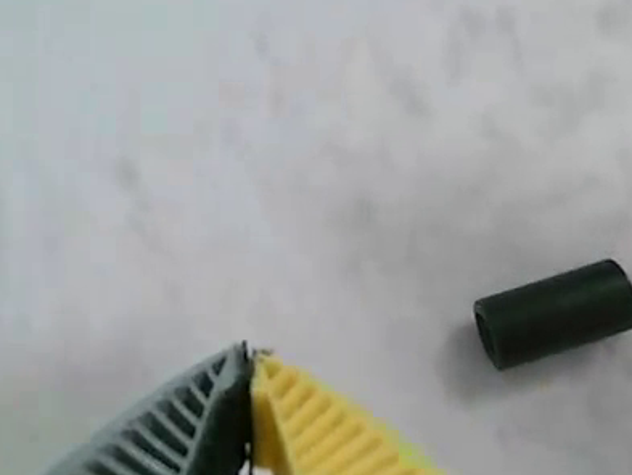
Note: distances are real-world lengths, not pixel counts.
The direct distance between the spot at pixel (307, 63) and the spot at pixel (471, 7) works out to two inches.
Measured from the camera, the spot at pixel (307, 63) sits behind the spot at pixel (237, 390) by four inches.
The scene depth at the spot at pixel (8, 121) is nine inches.
